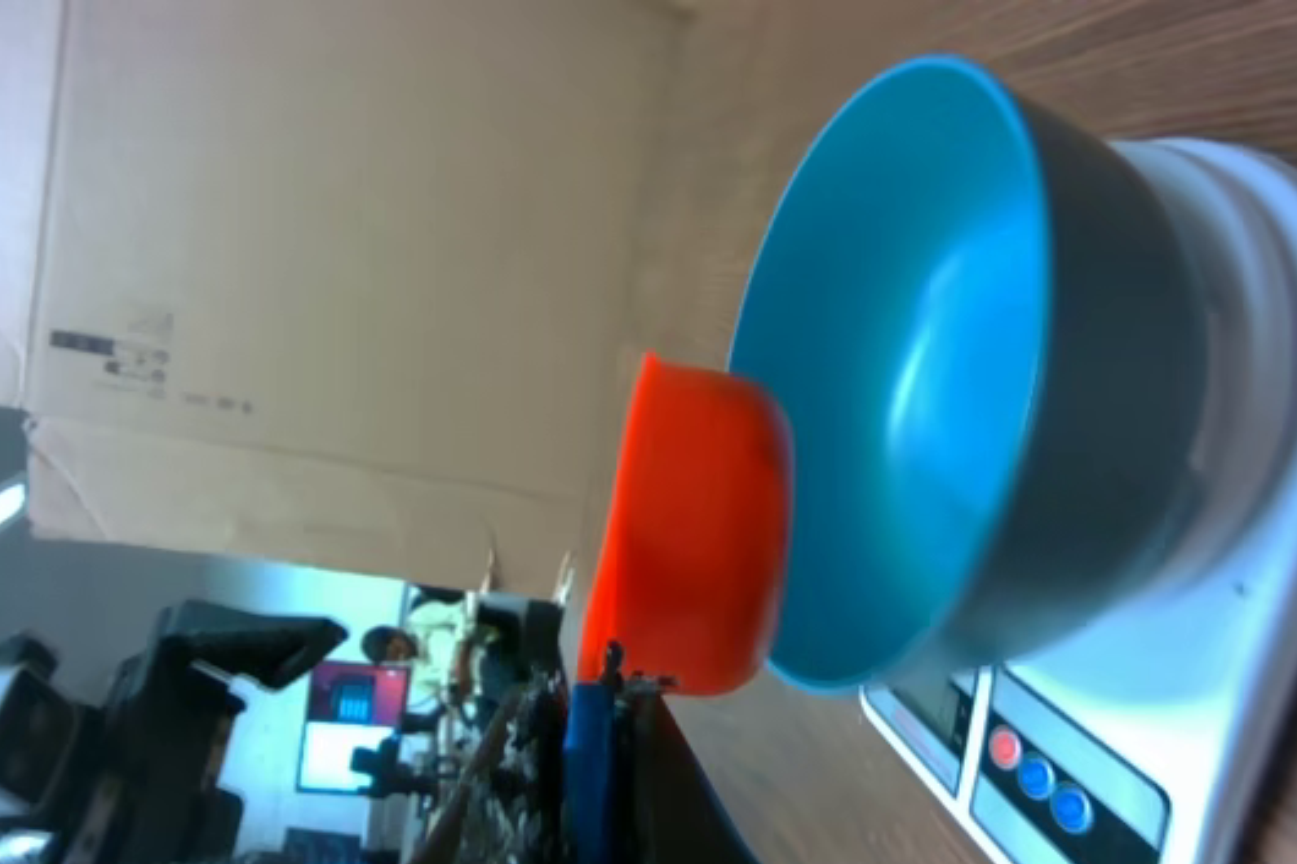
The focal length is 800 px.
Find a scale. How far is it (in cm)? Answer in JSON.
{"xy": [1087, 750], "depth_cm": 21.3}
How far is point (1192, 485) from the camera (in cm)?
16.8
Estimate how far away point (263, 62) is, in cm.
85.8
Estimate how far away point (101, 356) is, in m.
0.918
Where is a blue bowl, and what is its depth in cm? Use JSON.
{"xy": [972, 302], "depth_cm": 25.6}
